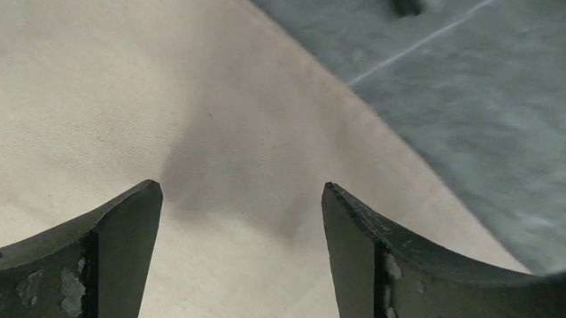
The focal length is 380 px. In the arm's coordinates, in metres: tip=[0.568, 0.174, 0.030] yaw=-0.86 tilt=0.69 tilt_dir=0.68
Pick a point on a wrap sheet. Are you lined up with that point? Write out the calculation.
Wrap sheet: pixel (93, 74)
Spot straight below the gripper: (240, 179)
Error right in the picture ≈ -0.058 m
Error up in the picture ≈ 0.042 m
Picture right, in the arm's axes = (cos(yaw), sin(yaw)) = (cos(-0.86), sin(-0.86)) = (0.652, -0.758)
Picture up, in the arm's axes = (-sin(yaw), cos(yaw)) = (0.758, 0.652)
Move = error right * picture right + error up * picture up = -0.058 * (0.652, -0.758) + 0.042 * (0.758, 0.652) = (-0.006, 0.071) m
New position = tip + move = (0.568, 0.174) + (-0.006, 0.071) = (0.562, 0.245) m
Length of the move = sqrt((-0.006)^2 + 0.071^2) = 0.071 m
Lined up (within 0.02 m)? 0.071 >= 0.02, so no
